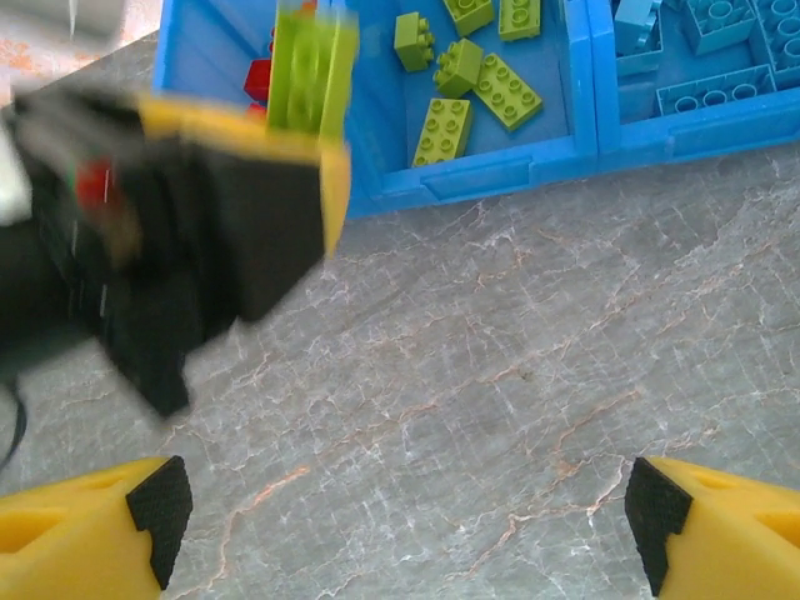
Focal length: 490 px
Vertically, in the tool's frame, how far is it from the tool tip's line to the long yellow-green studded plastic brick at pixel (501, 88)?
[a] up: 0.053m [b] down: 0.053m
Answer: a
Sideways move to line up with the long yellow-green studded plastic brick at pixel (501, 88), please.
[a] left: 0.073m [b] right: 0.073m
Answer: b
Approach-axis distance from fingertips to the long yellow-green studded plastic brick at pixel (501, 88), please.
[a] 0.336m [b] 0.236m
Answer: a
